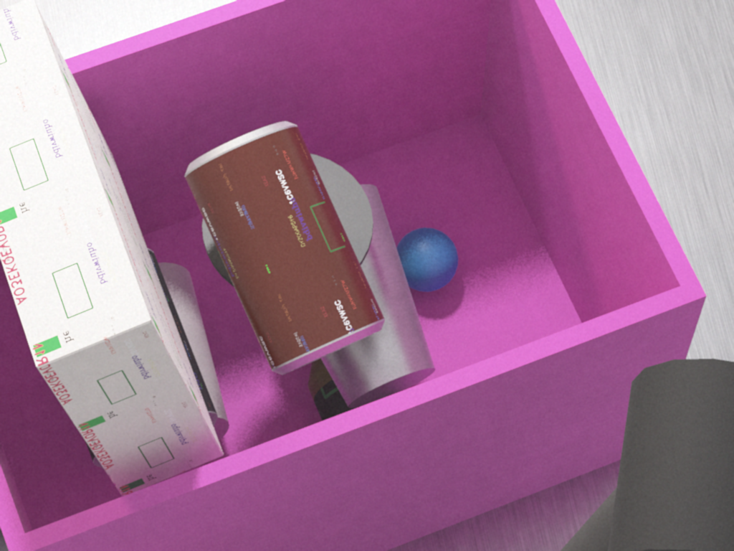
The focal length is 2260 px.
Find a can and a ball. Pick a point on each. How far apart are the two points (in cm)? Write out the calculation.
Can: at (284, 246), depth ~ 117.6 cm
Ball: at (428, 259), depth ~ 138.5 cm
Difference in the image plane ~ 8.1 cm
Depth difference = 138.5 - 117.6 = 20.9 cm
Total distance = sqrt(difference in the image plane**2 + depth difference**2) = sqrt(8.1**2 + 20.9**2) = 22.4 cm
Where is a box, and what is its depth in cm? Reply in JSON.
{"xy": [88, 272], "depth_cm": 106.9}
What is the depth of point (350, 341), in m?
1.179
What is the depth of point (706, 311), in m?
1.415
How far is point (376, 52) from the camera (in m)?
1.345
